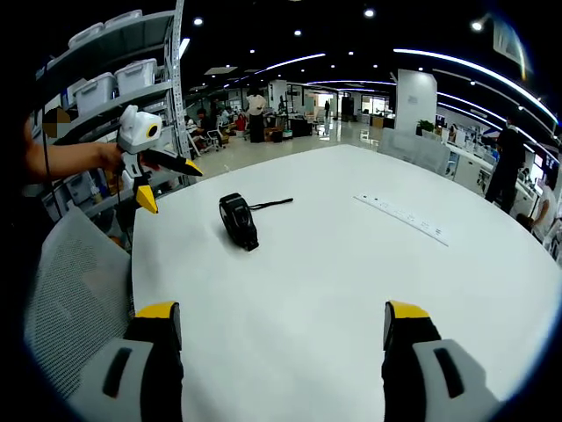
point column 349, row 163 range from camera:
73.6 cm
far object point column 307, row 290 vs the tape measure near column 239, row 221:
the tape measure near column 239, row 221
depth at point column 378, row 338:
18.5 cm
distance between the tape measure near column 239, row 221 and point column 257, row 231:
7.4 cm
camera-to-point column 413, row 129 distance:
365.8 cm
